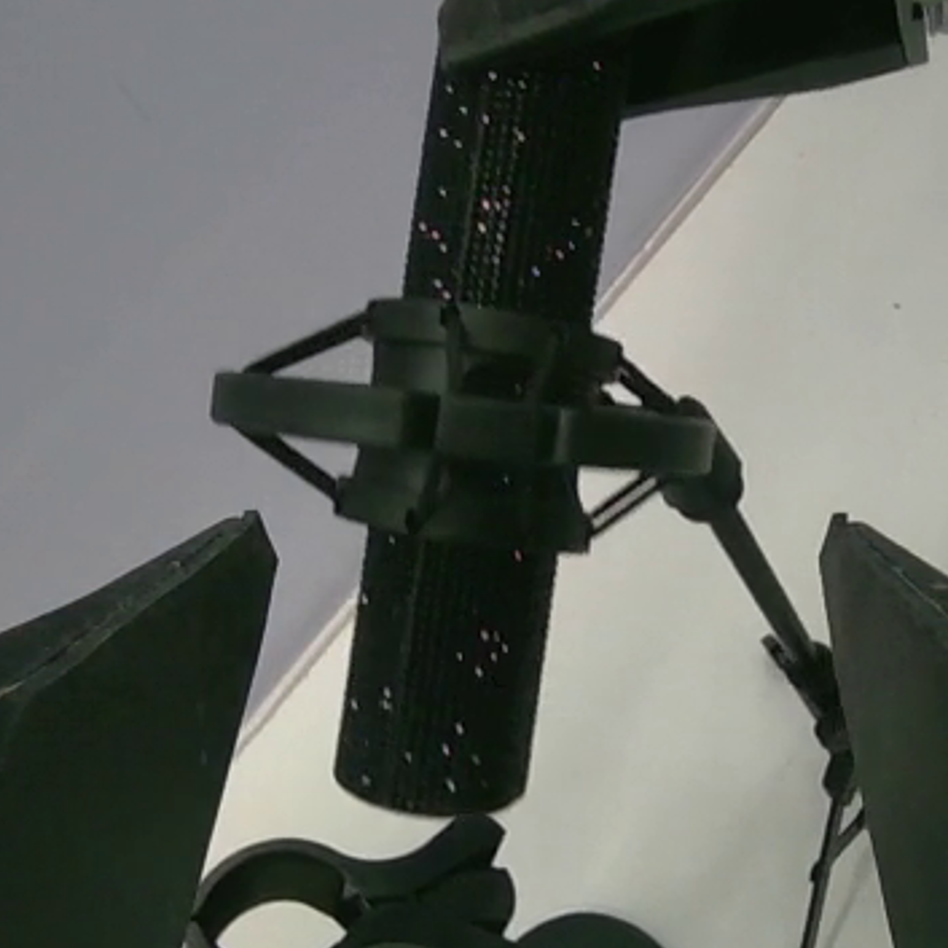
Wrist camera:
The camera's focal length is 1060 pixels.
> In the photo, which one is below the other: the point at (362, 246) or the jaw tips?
the jaw tips
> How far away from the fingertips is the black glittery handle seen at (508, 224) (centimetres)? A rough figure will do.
8
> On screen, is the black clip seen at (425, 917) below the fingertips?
yes
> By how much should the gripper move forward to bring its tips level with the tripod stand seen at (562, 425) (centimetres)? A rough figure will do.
3
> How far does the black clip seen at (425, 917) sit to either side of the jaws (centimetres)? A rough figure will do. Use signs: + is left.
4
